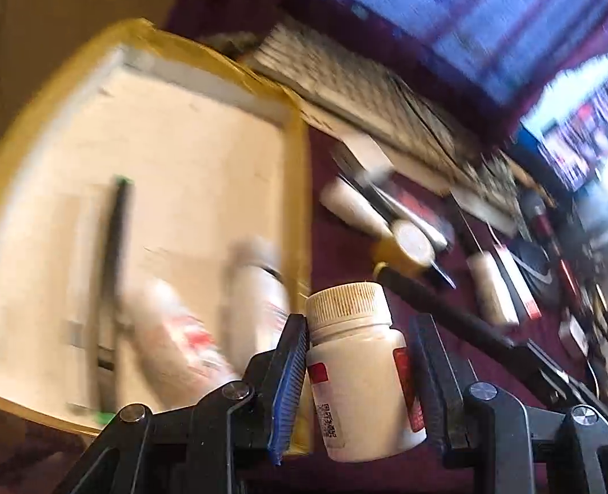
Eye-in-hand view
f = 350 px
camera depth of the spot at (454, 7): 32.1 centimeters.
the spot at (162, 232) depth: 20.6 centimeters.
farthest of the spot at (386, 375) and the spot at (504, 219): The spot at (504, 219).
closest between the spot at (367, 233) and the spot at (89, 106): The spot at (89, 106).
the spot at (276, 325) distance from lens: 17.1 centimeters.
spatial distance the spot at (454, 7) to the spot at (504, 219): 30.4 centimeters.
